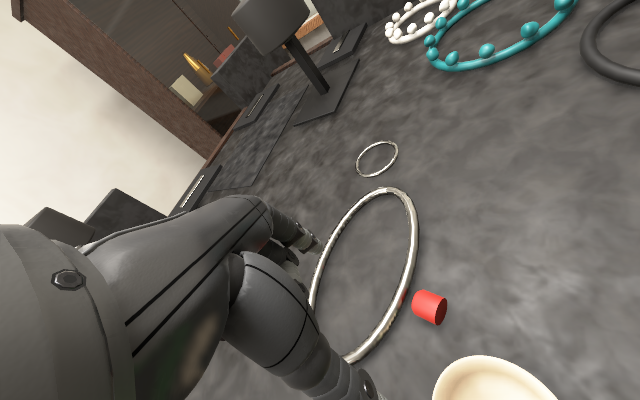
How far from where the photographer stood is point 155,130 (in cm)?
270.7

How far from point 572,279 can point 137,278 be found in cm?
36.6

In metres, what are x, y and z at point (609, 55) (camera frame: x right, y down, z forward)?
(0.417, -0.208, 0.374)

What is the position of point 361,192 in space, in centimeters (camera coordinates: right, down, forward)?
(8.2, -1.5, 51.4)

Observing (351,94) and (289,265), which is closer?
(289,265)

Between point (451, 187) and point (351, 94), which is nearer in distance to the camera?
point (451, 187)

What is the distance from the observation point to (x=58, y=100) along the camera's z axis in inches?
85.80

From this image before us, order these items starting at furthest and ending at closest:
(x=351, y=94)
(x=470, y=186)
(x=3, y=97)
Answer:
(x=3, y=97) → (x=351, y=94) → (x=470, y=186)

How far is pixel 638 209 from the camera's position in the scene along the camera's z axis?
0.864ft

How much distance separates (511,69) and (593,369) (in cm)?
46.5

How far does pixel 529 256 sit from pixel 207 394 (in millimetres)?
537

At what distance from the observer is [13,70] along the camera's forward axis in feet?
6.568

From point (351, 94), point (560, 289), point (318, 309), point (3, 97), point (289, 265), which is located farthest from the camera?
point (3, 97)

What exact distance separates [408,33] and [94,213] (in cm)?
124.4

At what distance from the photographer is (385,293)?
14.50 inches

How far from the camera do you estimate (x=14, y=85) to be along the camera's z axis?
6.570ft

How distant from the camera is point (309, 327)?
0.081m

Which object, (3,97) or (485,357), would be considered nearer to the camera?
(485,357)

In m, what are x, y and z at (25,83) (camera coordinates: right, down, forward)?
(-2.319, -0.917, 2.045)

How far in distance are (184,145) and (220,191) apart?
2.351m

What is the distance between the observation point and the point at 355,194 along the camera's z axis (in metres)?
0.521

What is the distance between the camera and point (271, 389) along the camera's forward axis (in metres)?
0.387

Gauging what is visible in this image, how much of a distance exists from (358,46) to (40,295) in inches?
43.92
